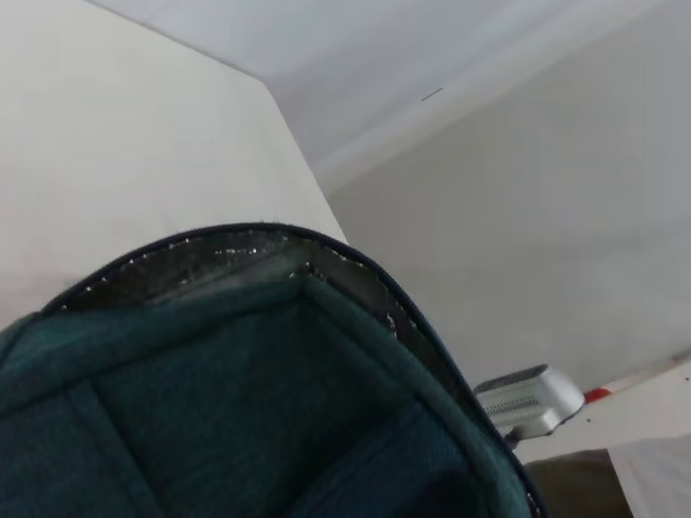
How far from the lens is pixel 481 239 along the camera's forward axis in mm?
1717

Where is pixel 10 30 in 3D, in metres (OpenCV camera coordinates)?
(-0.205, -0.140, 0.449)

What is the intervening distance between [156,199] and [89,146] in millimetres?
61

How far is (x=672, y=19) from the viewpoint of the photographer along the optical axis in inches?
60.96

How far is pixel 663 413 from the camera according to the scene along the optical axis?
169.3cm

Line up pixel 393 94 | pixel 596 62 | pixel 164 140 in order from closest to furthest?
pixel 164 140
pixel 393 94
pixel 596 62

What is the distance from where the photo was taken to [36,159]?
41.2 cm

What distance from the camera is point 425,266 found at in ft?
5.764

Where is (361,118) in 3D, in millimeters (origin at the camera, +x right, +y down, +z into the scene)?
(27, -237, 1247)

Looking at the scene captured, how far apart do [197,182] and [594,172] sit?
1.252 metres

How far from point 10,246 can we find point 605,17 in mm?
1330

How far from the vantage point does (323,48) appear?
0.866 metres

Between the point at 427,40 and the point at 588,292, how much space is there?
2.905 ft

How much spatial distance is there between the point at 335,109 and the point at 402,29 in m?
0.210

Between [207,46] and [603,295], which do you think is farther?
[603,295]

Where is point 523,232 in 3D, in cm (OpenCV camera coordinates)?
(40.5, -6.0, 169.4)

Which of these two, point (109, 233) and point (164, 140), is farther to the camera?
point (164, 140)

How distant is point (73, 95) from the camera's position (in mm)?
479

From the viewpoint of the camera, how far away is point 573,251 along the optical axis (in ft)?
5.517

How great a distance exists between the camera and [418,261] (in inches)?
69.22

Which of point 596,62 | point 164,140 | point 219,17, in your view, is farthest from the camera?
point 596,62

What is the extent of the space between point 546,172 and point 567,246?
176 mm

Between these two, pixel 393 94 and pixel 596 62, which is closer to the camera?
pixel 393 94
